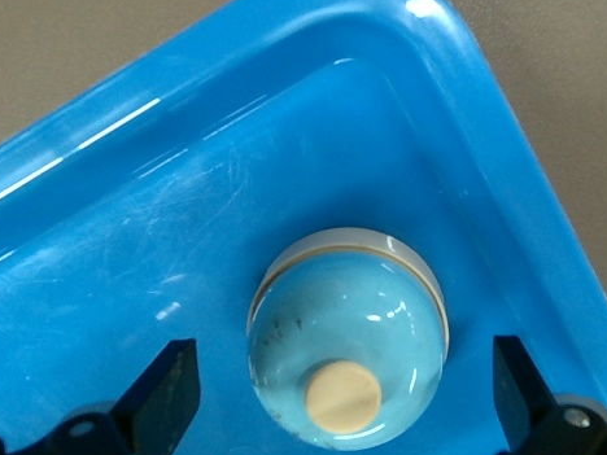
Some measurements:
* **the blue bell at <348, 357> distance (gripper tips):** 0.035 metres.
